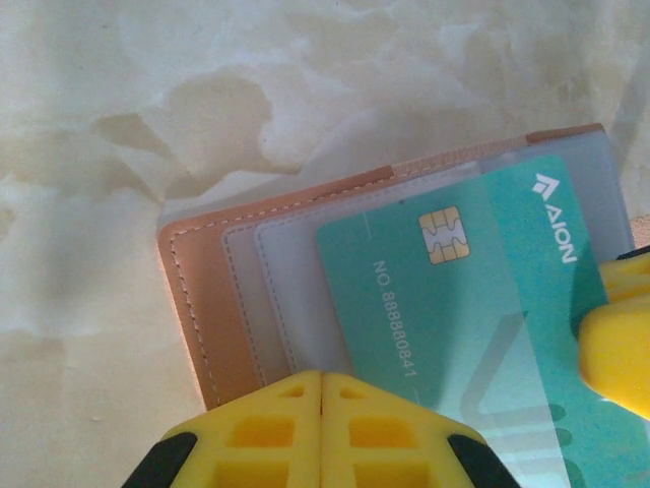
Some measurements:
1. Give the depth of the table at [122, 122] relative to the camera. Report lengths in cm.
8.5 centimeters
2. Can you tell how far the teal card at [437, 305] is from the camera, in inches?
3.3 inches
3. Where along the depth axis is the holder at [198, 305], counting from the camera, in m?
0.087 meters
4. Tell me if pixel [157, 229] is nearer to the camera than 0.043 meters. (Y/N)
N
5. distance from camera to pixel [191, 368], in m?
0.088 meters
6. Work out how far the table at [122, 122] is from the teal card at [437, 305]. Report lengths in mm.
77 millimeters
